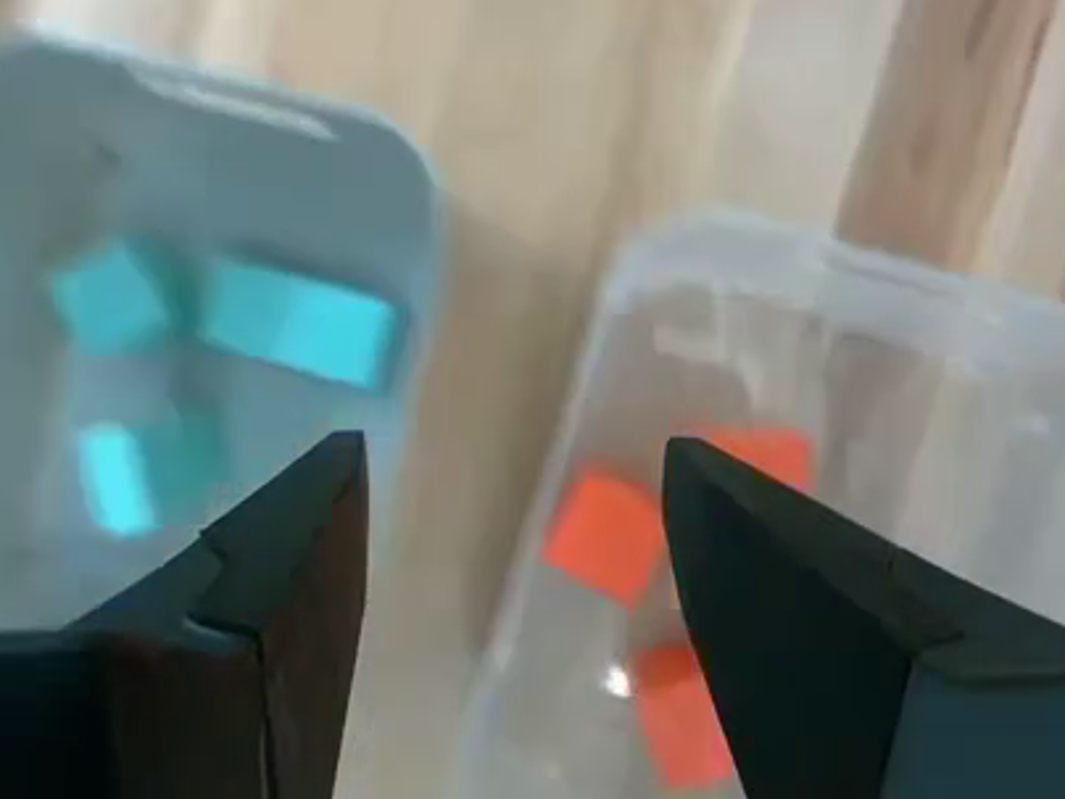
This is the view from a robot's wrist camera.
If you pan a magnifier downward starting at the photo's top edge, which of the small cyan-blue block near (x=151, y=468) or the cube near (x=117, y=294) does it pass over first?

The cube.

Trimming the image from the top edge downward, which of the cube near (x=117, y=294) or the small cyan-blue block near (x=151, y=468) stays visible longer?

The small cyan-blue block.

